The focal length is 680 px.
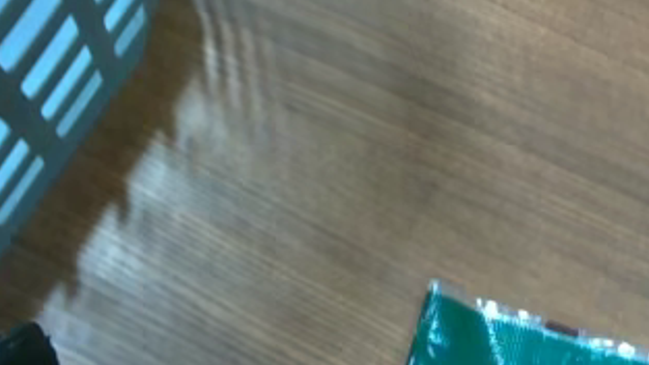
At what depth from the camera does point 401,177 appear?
309 millimetres

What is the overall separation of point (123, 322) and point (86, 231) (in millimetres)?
42

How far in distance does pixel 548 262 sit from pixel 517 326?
0.109ft

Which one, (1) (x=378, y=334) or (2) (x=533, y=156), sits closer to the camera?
(1) (x=378, y=334)

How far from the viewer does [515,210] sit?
0.306m

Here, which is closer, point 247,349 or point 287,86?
point 247,349

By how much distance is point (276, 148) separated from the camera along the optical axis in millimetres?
311

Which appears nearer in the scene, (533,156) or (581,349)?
(581,349)

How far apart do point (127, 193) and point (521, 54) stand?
19.6 cm

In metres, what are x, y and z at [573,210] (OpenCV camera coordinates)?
(0.117, 0.014, 0.307)

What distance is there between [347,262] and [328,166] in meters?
0.044

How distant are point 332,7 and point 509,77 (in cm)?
9.4

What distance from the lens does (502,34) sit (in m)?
0.329

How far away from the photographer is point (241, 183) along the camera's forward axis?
30.6cm

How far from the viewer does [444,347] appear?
28.5cm

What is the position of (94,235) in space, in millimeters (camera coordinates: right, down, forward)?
(-95, 21, 299)

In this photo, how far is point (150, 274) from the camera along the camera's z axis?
29.5 centimetres

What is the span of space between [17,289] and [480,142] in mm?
206

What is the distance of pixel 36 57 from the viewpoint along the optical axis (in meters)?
0.205

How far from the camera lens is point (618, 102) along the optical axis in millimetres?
322

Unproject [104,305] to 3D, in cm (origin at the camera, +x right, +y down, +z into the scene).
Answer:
(-8.8, 4.9, 29.1)
